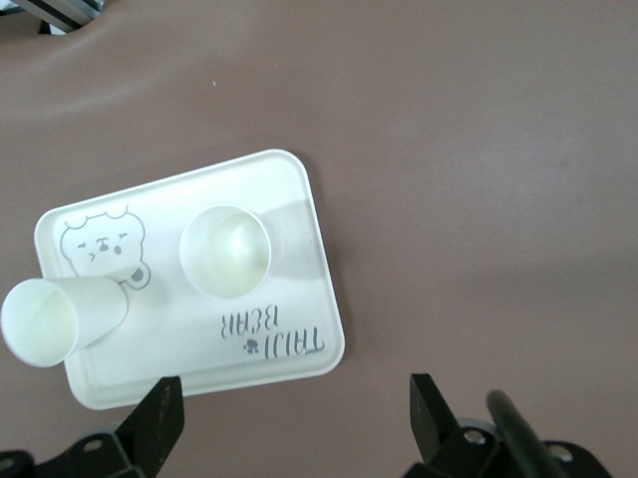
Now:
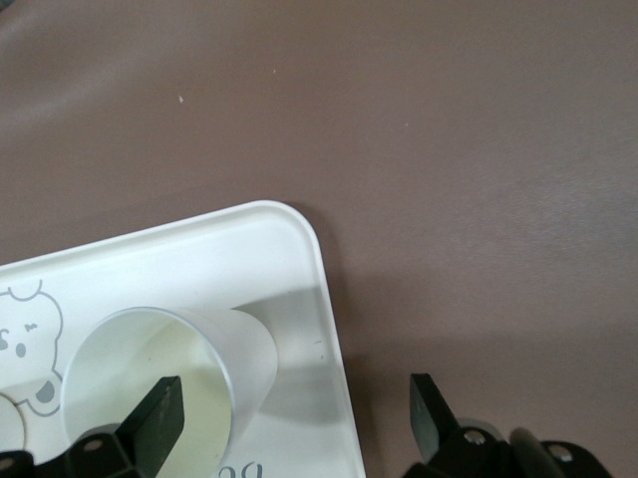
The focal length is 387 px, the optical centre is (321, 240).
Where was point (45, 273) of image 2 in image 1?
[129, 200]
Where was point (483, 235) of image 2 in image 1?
[402, 167]
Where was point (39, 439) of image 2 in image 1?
[137, 304]
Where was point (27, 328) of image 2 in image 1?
[120, 236]
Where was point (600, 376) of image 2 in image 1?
[463, 244]
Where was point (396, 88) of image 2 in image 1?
[352, 77]
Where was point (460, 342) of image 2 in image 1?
[389, 229]
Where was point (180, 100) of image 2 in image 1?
[214, 83]
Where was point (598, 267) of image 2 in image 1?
[464, 184]
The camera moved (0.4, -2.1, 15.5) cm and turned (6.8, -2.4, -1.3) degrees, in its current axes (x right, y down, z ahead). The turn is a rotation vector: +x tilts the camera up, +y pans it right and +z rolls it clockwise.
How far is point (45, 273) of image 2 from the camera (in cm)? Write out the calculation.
Same point in image 1: (129, 200)
Lens distortion: small
With the camera's turn undone = (129, 200) rotated by (-6.8, 2.4, 1.3) degrees = (150, 242)
Parallax in x = 150 − 45 = 105 px
Pixels from centre = 150 − 321 = -171 px
Depth = (focal length × move right − pixels from centre × move ahead) ÷ parallax = (387 × 0.4 − (-171) × 15.5) ÷ 105 = (154.8 − (-2650.5)) ÷ 105 = 2805.3 ÷ 105 = 26.7 cm
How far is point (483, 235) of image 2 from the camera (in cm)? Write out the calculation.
Same point in image 1: (402, 167)
Lens distortion: small
With the camera's turn undone = (402, 167) rotated by (-6.8, 2.4, 1.3) degrees = (419, 215)
Parallax in x = 419 − 483 = -64 px
Pixels from centre = 419 − 321 = 98 px
Depth = (focal length × move right − pixels from centre × move ahead) ÷ parallax = (387 × 0.4 − 98 × 15.5) ÷ (-64) = (154.8 − 1519) ÷ (-64) = -1364.2 ÷ (-64) = 21.3 cm
